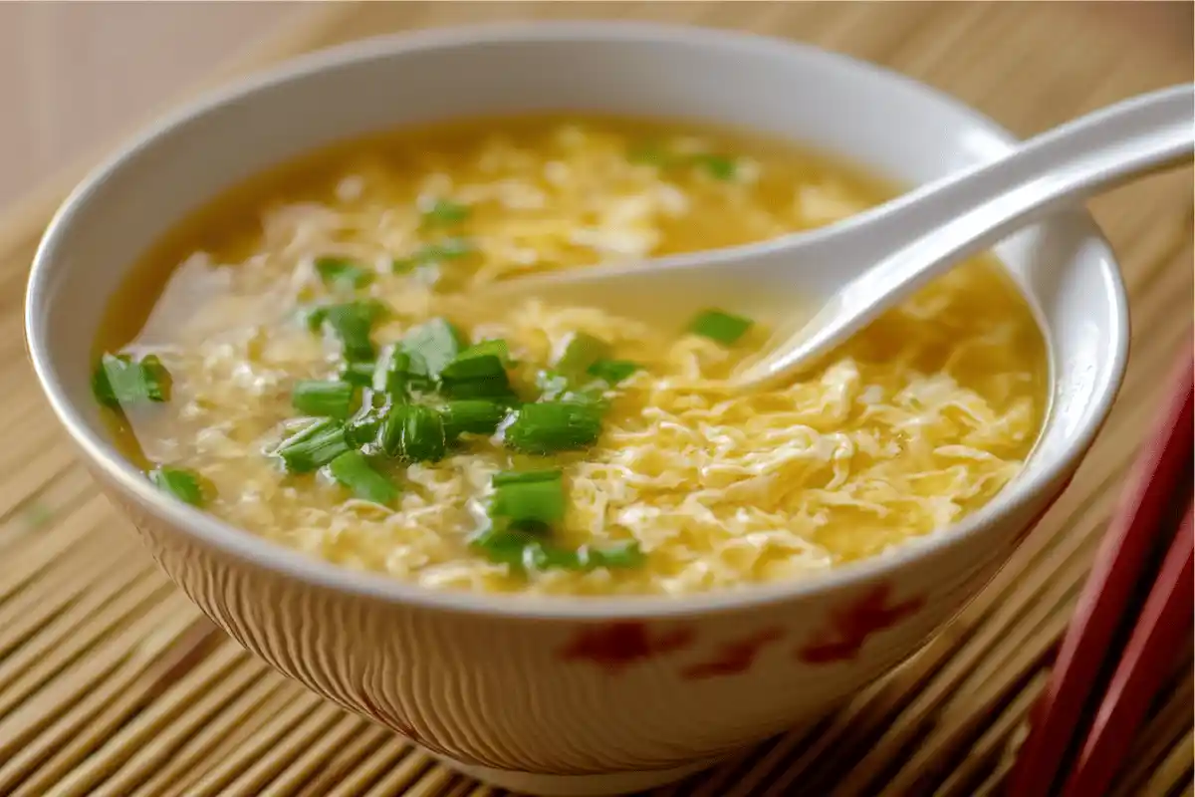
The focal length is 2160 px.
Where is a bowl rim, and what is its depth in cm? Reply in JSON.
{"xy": [534, 606], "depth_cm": 20.6}
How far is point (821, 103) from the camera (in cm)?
30.8
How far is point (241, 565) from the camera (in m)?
0.21
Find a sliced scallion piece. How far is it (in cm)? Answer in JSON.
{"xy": [555, 426], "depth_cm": 25.5}
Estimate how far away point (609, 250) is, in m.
0.30
